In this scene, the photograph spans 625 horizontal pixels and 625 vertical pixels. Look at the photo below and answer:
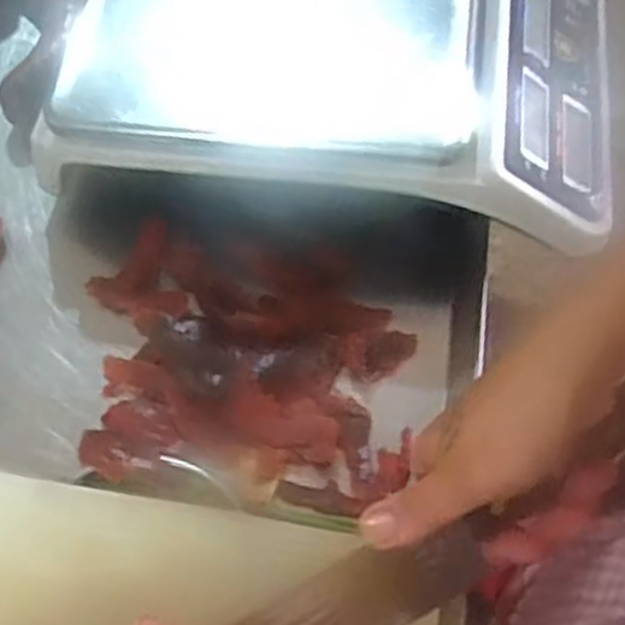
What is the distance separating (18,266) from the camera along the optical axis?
532 mm

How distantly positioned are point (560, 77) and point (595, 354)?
0.22 metres

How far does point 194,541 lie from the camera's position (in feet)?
1.42

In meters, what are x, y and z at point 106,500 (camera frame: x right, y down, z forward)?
(-0.104, 0.093, 0.440)

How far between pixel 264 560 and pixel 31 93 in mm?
338

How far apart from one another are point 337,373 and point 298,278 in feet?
0.21

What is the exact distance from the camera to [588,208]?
48.0 centimetres

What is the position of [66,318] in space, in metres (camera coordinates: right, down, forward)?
(-0.149, 0.002, 0.515)

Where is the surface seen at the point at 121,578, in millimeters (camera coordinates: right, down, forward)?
(-94, 128, 430)

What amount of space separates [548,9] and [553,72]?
0.06 m

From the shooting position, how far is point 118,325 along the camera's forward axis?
51.2 cm

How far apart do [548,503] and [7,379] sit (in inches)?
11.90

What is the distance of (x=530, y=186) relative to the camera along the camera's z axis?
459 millimetres

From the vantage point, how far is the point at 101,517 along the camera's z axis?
43.7 cm

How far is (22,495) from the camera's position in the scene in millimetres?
441

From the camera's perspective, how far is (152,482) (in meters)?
0.45

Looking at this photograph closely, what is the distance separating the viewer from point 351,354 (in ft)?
1.61
